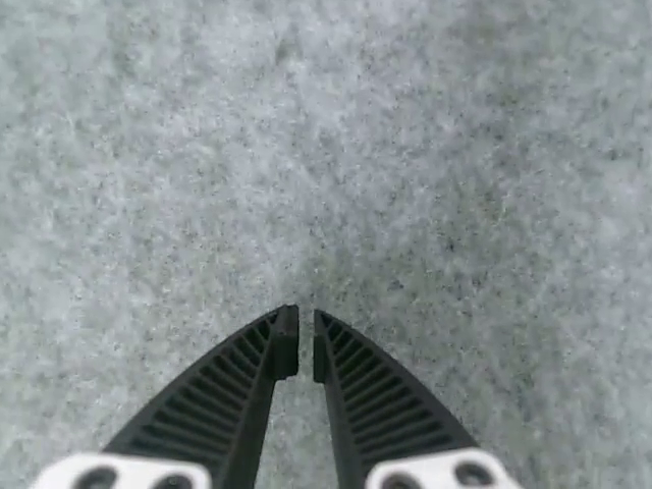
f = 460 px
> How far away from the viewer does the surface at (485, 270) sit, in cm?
13.9
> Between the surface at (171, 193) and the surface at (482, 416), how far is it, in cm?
11.5
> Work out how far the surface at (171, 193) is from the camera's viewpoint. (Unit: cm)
14.4
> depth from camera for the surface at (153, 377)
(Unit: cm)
13.8
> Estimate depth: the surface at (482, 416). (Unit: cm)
13.4
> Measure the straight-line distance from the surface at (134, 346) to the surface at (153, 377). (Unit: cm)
1.1
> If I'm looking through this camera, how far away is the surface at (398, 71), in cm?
14.6
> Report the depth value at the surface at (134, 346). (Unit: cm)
13.9
